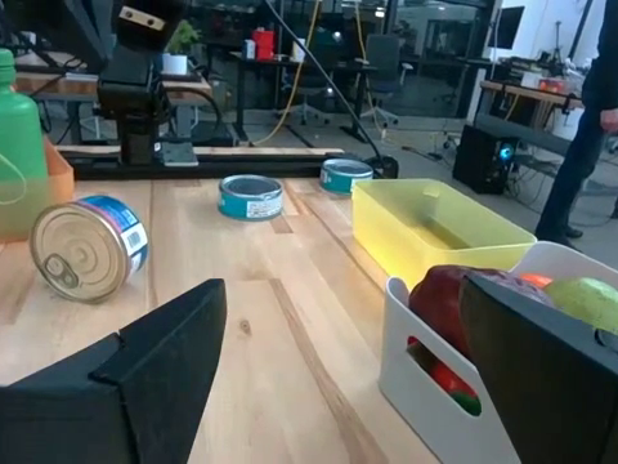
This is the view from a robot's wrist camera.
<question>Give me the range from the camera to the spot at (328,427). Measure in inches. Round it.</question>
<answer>10 in</answer>
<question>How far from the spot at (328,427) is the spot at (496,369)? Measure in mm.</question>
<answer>203 mm</answer>
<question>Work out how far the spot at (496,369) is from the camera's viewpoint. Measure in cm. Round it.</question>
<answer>9 cm</answer>
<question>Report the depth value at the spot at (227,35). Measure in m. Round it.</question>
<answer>3.97 m</answer>
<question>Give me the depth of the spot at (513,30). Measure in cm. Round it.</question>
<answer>364 cm</answer>
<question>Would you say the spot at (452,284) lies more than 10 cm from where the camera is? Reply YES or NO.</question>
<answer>YES</answer>
